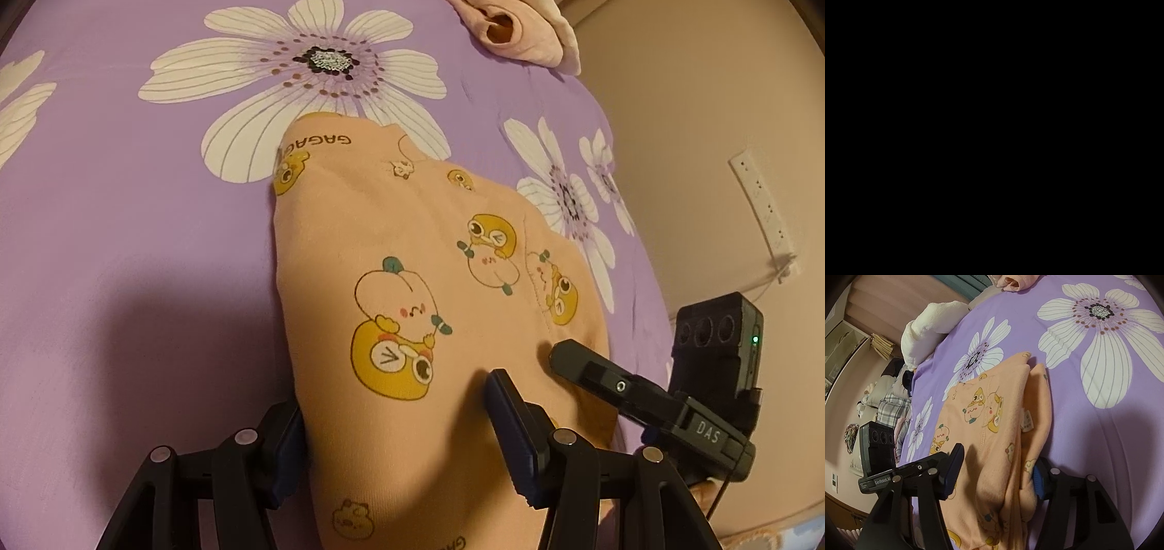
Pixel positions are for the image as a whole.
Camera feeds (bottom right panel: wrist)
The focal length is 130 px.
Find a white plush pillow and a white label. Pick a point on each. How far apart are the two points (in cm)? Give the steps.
White plush pillow: at (926, 332), depth ~ 38.4 cm
White label: at (1027, 421), depth ~ 11.0 cm
Offset across the image ~ 43.9 cm
Depth offset = 38.4 - 11.0 = 27.4 cm
Straight-line distance = sqrt(offset across the image**2 + depth offset**2) = sqrt(43.9**2 + 27.4**2) = 51.7 cm
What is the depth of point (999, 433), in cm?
9.6
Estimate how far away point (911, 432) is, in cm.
51.0
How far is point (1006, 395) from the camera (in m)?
0.109
